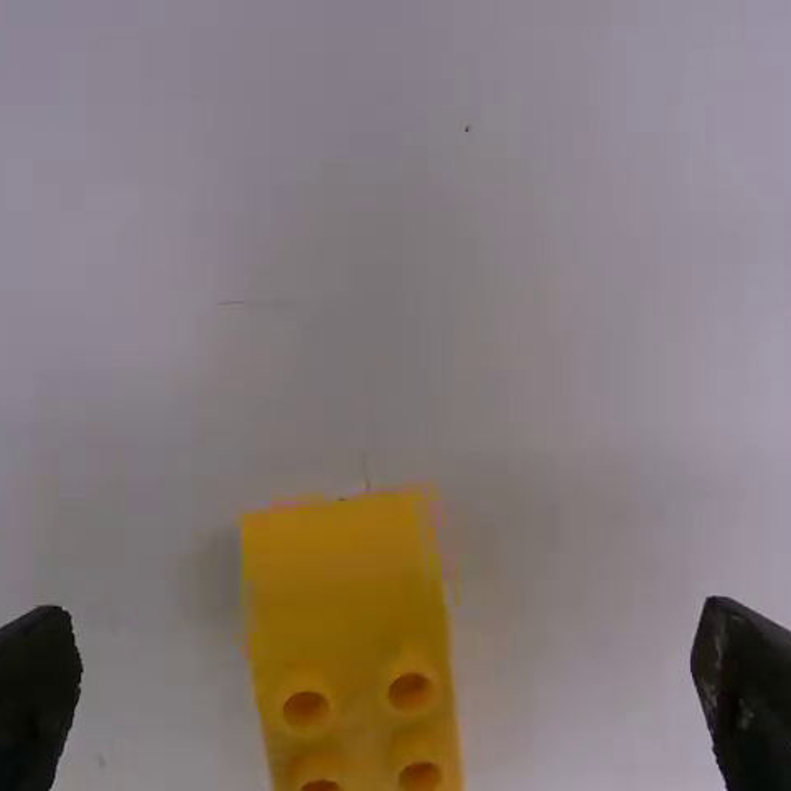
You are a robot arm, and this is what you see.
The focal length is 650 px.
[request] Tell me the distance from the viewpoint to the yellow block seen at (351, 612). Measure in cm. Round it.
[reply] 9 cm, roughly.
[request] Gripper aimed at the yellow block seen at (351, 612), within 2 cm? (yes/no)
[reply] yes
